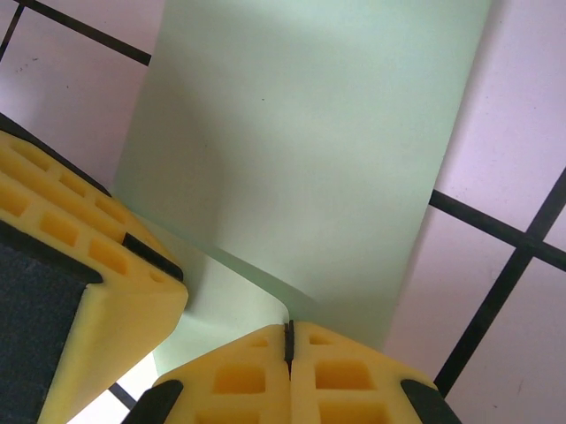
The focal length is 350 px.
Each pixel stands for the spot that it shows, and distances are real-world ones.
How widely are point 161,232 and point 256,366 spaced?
0.059m

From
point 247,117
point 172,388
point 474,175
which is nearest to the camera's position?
point 172,388

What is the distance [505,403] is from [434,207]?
4.8 centimetres

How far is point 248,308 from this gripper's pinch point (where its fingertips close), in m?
0.016

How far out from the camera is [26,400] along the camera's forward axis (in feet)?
0.215

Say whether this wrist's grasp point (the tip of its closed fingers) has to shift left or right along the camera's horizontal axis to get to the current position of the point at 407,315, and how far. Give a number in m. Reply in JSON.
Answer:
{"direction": "right", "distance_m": 0.029}

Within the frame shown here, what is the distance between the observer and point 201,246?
108 millimetres

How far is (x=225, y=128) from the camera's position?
108 millimetres

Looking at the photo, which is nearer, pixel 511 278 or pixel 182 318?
pixel 511 278

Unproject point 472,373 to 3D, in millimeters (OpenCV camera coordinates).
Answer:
(45, 37, 82)

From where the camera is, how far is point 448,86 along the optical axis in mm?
88

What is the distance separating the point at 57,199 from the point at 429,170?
93 mm

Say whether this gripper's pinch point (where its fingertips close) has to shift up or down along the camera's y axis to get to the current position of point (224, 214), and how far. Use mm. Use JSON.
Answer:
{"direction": "up", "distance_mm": 35}

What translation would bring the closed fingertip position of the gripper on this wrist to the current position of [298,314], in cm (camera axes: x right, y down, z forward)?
(0.2, -0.7, 0.3)

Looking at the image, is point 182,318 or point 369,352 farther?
point 182,318

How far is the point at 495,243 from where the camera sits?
3.25 inches

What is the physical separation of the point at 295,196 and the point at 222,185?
24mm

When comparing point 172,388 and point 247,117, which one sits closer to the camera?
point 172,388

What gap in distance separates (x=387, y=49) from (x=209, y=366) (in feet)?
0.295

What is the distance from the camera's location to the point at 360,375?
0.070m

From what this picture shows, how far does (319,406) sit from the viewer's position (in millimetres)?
57

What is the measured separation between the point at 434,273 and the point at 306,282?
33mm

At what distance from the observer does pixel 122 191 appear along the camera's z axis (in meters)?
0.119

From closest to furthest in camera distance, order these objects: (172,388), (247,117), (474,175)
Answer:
1. (172,388)
2. (474,175)
3. (247,117)

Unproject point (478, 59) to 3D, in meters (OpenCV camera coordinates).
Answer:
(0.049, -0.039, 0.087)

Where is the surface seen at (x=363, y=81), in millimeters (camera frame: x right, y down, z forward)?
(22, -37, 95)

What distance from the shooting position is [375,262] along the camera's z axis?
0.298ft
